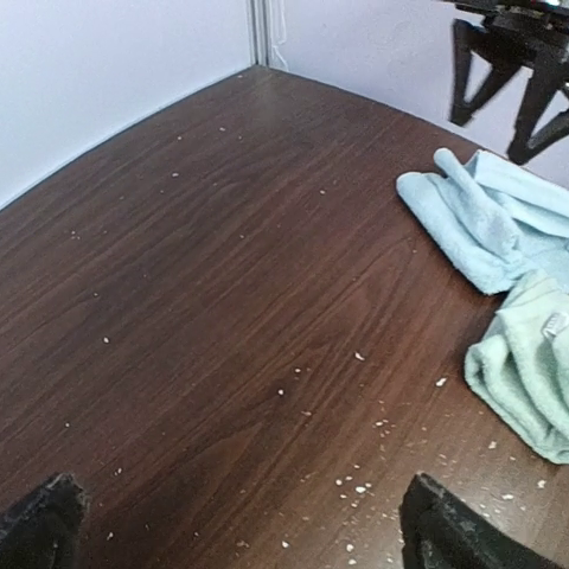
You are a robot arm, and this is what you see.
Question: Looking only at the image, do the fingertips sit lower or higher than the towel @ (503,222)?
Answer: Lower.

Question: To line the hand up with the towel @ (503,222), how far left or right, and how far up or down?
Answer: 23.6 centimeters right, 2.4 centimeters up.

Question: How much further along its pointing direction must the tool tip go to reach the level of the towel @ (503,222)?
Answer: 23.8 centimeters.

